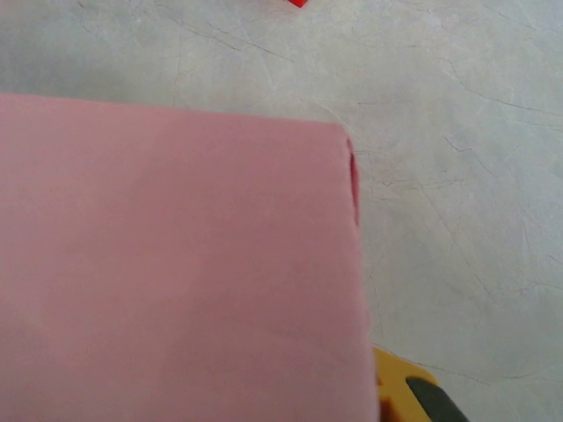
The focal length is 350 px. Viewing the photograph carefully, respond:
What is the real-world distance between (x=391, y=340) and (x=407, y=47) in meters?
0.154

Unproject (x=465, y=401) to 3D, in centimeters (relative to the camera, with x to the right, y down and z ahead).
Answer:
(7.4, 7.5, 13.5)

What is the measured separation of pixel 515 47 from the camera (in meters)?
0.204

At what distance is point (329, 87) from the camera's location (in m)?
0.172

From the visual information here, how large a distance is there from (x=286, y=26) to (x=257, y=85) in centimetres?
4.2

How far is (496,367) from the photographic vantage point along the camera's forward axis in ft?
0.464

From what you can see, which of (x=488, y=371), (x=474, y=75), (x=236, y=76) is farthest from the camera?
(x=474, y=75)

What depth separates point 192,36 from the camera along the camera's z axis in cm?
16.9

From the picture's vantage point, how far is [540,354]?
14.6 centimetres

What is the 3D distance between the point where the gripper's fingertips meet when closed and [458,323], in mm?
92

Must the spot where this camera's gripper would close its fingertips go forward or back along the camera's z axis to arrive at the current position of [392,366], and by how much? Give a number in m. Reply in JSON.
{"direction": "back", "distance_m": 0.025}

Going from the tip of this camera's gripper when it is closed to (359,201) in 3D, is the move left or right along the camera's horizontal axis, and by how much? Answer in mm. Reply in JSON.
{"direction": "right", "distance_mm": 34}

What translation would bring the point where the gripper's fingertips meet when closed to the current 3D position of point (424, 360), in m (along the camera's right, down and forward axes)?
(0.058, 0.024, 0.045)

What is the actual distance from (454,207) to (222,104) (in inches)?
4.69

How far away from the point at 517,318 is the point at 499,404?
0.121ft

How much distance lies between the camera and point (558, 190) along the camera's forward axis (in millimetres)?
175

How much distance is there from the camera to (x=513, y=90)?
19.2cm

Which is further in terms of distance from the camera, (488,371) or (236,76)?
(236,76)

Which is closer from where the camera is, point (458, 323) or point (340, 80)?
point (458, 323)

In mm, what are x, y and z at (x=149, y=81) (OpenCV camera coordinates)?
(-59, -60, 157)

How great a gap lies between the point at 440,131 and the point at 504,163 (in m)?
0.037

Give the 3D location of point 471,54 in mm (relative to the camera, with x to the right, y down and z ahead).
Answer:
(111, -90, 196)

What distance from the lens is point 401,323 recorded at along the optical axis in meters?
0.141

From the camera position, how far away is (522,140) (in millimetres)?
182

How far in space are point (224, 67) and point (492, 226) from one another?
0.149m

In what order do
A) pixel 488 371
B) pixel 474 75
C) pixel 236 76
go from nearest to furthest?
pixel 488 371 < pixel 236 76 < pixel 474 75

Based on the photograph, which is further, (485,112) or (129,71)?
(485,112)
